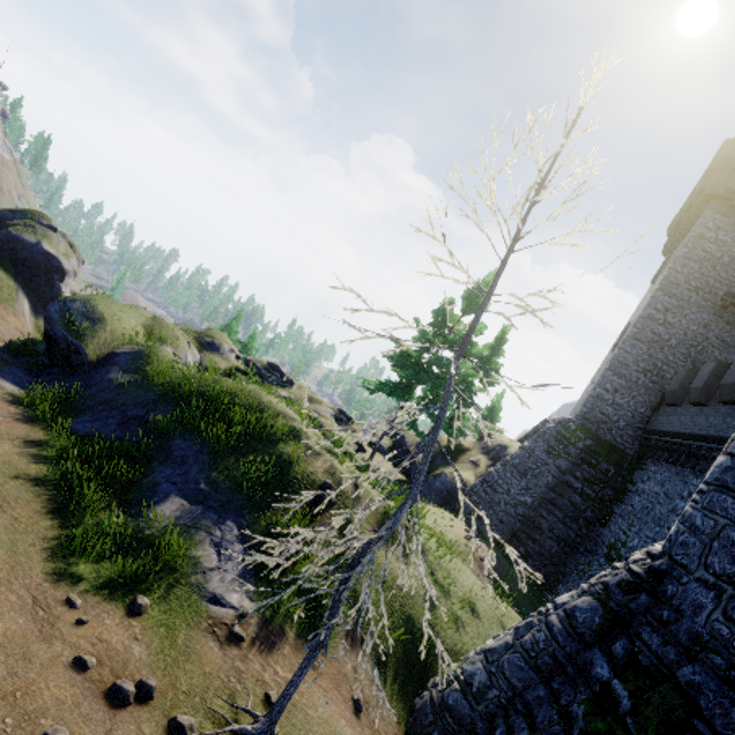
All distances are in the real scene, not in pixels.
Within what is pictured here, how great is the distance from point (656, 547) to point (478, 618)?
676 cm

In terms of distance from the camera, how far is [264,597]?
9547mm

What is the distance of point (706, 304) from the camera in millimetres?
28707

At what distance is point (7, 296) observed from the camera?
2809cm

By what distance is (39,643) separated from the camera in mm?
6481

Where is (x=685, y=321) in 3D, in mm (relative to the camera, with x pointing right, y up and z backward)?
(16138, 2537, -28874)

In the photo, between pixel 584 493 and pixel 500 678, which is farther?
pixel 584 493

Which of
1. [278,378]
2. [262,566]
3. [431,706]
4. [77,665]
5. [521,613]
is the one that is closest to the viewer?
[77,665]

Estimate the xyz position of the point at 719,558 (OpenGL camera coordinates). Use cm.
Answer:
(517, -281, -869)

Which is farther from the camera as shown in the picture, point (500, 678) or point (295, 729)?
point (500, 678)

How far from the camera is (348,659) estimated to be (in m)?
10.1

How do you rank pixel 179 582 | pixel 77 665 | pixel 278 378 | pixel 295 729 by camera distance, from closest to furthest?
pixel 77 665 → pixel 295 729 → pixel 179 582 → pixel 278 378

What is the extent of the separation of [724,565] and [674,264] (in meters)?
25.1

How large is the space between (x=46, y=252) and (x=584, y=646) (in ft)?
110

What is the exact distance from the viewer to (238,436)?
13325mm

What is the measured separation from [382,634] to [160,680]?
18.7 feet

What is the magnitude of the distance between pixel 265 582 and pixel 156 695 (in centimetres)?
314

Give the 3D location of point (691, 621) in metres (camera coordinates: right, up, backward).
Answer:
(4.63, -3.65, -8.46)

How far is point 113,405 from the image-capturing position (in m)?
14.2

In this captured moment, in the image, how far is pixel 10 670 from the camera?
588cm

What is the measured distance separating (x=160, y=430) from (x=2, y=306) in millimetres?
21946

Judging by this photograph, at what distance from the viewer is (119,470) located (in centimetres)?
1155

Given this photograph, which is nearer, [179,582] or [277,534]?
[179,582]
